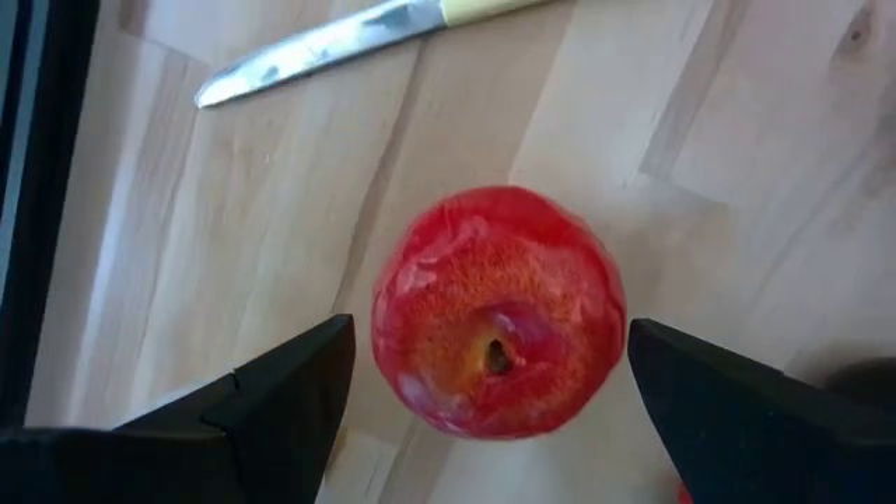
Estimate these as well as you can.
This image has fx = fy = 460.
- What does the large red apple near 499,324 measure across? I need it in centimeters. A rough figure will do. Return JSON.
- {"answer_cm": 7}
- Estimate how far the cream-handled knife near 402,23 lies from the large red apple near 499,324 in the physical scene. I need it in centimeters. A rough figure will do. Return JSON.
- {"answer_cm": 12}
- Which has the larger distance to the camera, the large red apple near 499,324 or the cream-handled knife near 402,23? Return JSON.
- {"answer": "cream-handled knife"}
